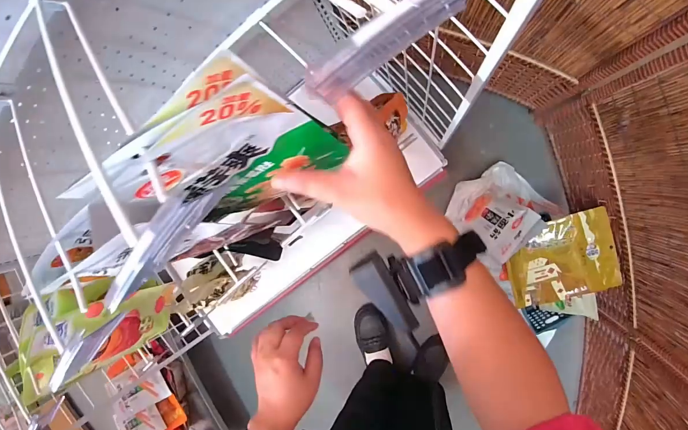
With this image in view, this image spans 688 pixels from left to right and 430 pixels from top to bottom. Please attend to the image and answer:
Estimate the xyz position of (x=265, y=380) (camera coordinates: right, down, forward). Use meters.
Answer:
(-0.083, 0.175, 0.341)

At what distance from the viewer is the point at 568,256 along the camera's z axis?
654 millimetres

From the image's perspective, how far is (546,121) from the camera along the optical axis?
0.74 meters

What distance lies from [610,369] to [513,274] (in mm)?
371

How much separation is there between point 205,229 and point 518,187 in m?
0.78

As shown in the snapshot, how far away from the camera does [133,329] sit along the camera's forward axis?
1.198ft

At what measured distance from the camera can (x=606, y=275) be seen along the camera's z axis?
1.932 feet

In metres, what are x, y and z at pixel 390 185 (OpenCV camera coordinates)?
(0.034, -0.022, 0.257)

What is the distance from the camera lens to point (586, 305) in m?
0.64

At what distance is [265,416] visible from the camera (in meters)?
0.33

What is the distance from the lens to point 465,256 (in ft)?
0.82

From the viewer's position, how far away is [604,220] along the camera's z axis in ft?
1.93

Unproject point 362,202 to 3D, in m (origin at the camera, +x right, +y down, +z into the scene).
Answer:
(0.013, -0.009, 0.255)

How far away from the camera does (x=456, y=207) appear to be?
2.772 ft

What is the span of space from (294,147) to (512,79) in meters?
0.63
